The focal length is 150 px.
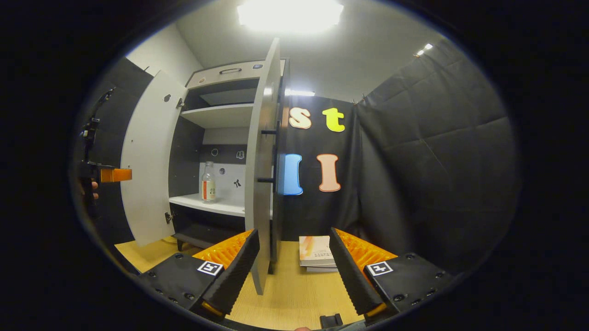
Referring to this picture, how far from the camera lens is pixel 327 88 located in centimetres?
136.8

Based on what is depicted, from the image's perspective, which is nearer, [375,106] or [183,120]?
[183,120]

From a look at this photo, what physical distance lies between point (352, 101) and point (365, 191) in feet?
3.59

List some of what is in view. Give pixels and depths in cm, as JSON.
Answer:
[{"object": "bottle", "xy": [208, 183], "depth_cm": 55.6}]

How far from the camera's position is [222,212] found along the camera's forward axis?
1.593ft

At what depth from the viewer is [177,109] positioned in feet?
1.57

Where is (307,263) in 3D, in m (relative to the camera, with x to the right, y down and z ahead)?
(0.056, 0.476, 0.521)

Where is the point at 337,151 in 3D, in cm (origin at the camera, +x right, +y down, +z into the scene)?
(35.5, -16.0, 114.6)

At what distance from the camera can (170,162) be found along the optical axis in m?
0.51

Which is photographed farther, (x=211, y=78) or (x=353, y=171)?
(x=353, y=171)

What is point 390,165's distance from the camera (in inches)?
31.50

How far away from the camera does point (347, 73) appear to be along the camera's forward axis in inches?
48.43

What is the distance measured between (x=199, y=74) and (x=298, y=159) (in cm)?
89.8

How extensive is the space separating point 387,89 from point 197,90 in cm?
126.0

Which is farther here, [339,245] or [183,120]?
[183,120]

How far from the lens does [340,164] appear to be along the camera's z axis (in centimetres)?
113.0

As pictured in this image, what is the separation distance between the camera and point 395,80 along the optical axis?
0.67 meters

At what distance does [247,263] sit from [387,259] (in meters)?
0.11
